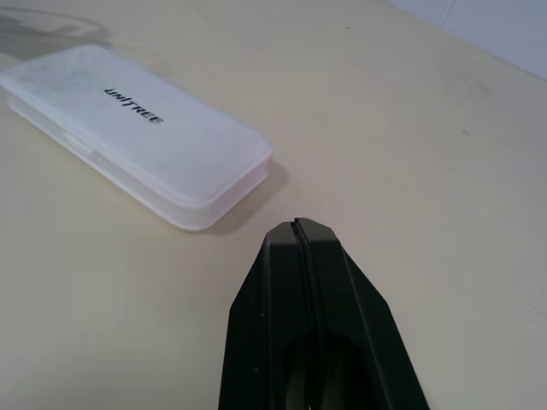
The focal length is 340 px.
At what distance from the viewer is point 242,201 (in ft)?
0.684

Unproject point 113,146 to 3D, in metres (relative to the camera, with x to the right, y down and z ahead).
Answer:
(-0.087, -0.032, 0.186)

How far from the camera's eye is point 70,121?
0.195 metres

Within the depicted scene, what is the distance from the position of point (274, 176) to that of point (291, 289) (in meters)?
0.168

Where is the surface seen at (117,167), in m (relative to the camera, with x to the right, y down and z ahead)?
(-0.085, -0.021, 0.189)

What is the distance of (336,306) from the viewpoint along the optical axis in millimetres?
61

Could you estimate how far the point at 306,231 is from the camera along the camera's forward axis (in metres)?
0.078

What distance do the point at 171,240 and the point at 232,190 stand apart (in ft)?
0.140

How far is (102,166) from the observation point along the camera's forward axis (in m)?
0.198

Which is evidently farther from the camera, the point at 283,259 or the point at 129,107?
the point at 129,107

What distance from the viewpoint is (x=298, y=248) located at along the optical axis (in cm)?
7.3

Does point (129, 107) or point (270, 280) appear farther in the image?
point (129, 107)

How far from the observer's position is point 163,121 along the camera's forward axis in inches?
8.24

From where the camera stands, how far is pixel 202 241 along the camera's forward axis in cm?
18.1

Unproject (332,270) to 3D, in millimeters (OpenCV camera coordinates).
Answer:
(13, 13, 67)

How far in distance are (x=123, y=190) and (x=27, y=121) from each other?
9.9 centimetres

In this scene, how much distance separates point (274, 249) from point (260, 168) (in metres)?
0.143

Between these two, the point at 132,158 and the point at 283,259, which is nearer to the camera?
the point at 283,259

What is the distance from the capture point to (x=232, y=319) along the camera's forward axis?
63 millimetres

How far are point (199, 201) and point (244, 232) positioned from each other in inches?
1.28
